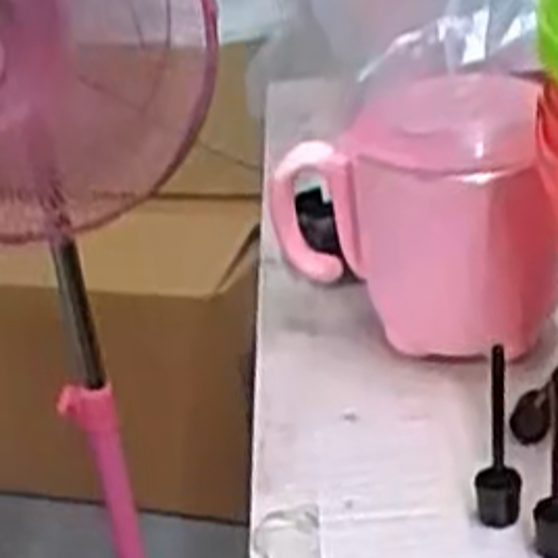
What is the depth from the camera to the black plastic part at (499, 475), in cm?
44.9
